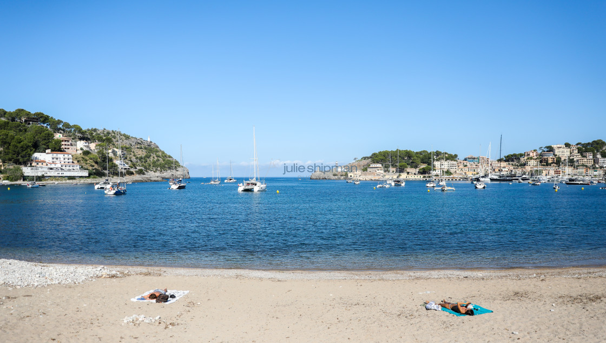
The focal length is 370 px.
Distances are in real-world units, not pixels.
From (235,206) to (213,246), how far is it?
28.4m

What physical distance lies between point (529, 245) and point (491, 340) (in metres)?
15.9

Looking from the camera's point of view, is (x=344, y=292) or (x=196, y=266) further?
(x=196, y=266)

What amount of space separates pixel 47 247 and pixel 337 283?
1710 centimetres

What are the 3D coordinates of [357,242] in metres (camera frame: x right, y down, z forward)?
(3.27, 4.26, 22.52)

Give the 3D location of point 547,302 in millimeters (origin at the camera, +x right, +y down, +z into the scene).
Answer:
(6983, 3719, 10680)

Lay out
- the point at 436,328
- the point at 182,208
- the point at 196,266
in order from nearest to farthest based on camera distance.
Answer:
the point at 436,328
the point at 196,266
the point at 182,208

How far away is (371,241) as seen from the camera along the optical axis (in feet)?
74.9

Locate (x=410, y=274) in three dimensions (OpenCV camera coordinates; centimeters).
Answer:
(424, 405, 1477)

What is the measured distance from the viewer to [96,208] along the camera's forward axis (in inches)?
1726

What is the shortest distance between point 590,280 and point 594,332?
617 cm

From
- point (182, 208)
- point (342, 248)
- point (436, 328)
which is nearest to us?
point (436, 328)

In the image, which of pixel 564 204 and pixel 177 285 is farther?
pixel 564 204

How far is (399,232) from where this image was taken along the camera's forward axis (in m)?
26.2

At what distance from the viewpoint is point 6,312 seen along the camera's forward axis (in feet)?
30.5

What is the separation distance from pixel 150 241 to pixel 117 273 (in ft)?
30.7

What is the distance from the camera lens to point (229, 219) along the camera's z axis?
34.4 m

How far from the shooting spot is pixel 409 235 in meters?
25.0

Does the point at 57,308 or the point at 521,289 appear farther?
the point at 521,289

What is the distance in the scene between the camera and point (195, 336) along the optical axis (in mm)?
8203

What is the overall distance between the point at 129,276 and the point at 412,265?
457 inches

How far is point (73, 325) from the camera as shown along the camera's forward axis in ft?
28.5

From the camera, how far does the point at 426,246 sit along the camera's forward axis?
2102cm
